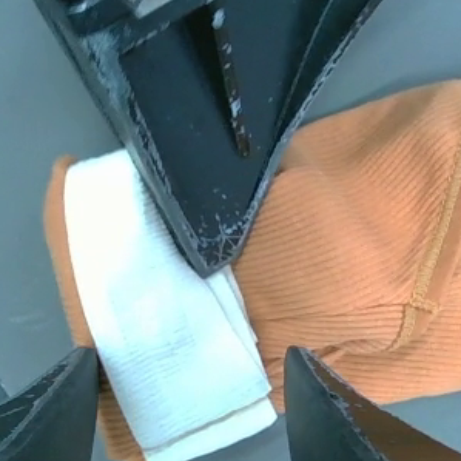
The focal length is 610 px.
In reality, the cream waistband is 39mm wide.
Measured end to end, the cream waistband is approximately 80mm.
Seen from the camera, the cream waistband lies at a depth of 151mm.
